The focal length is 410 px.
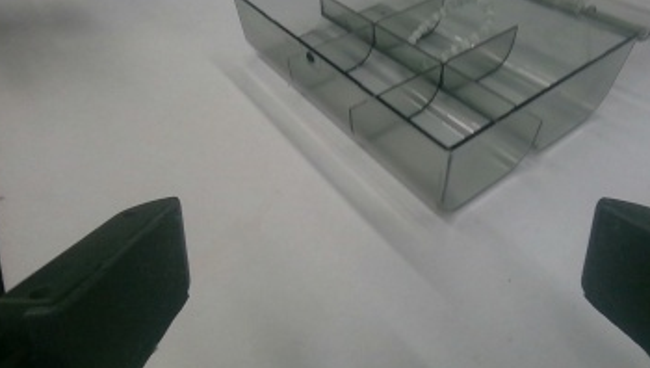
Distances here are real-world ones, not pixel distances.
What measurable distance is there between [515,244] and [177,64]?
0.24 meters

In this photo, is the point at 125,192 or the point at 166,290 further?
the point at 125,192

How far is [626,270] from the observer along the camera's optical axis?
0.07 meters

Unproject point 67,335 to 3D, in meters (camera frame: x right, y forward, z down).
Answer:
(-0.034, 0.055, 0.020)

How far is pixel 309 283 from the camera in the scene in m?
0.16

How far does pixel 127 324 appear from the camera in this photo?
0.07 m

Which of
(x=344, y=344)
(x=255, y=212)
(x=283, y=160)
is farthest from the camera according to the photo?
(x=283, y=160)

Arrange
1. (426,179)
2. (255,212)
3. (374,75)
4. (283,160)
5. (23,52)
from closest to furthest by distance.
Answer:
(426,179) → (255,212) → (283,160) → (374,75) → (23,52)

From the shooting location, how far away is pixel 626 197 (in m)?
0.17

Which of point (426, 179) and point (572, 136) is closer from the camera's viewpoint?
point (426, 179)

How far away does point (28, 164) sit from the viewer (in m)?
0.22

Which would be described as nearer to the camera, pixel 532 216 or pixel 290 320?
pixel 290 320

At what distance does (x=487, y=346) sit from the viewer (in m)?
0.14

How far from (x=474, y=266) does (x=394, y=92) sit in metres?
0.12

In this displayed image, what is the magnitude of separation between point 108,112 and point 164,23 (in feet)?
0.37

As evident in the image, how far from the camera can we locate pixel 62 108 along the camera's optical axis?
0.842 ft

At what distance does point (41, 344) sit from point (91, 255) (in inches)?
0.61

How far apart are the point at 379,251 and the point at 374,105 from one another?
0.06m

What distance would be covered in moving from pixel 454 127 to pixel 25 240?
0.699ft

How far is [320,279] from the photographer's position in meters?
0.16

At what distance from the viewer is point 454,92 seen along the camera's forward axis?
0.716ft

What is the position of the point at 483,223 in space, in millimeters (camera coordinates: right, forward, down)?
(69, 172, 17)

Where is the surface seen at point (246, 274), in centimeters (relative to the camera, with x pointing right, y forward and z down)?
(-3.2, 16.6, 3.7)
